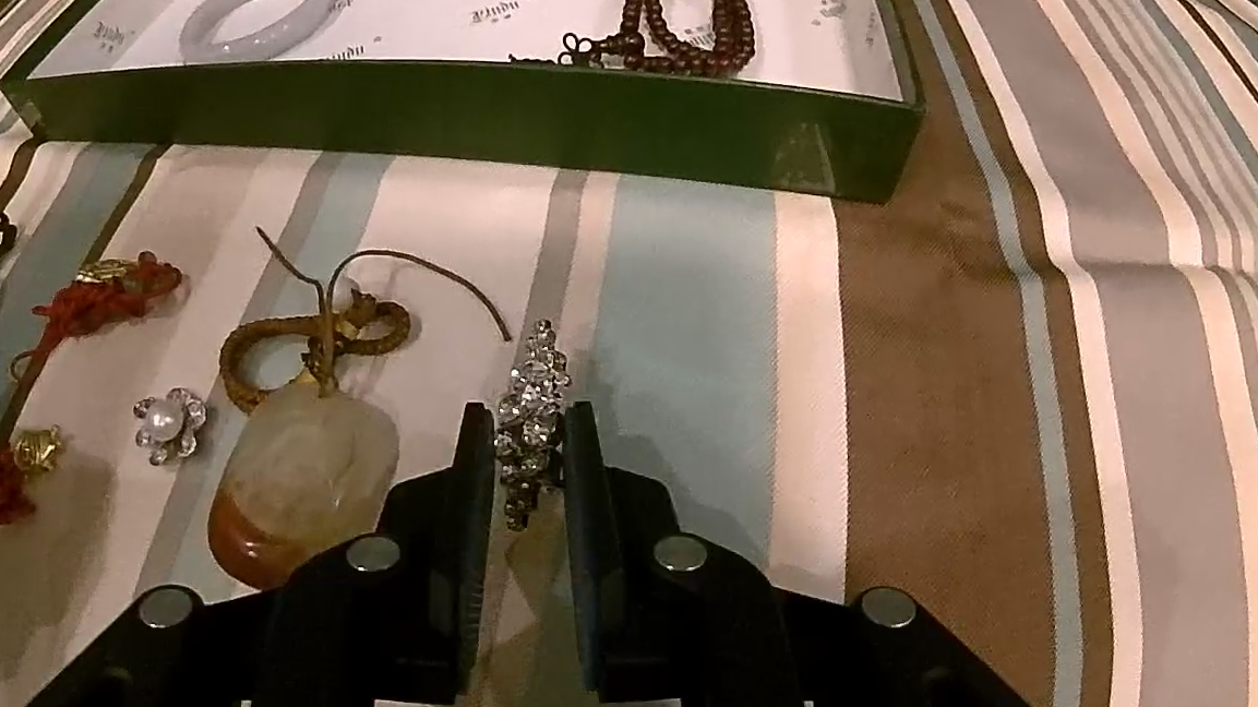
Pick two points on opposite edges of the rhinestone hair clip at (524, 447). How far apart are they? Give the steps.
Actual size ≈ 4.4 cm
Edge pixels: (510, 529), (546, 319)
Size in the image = sqrt((546 - 510)^2 + (529 - 319)^2) = 213 px
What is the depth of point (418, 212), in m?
0.181
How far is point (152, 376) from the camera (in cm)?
15.8
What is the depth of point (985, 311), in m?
0.140
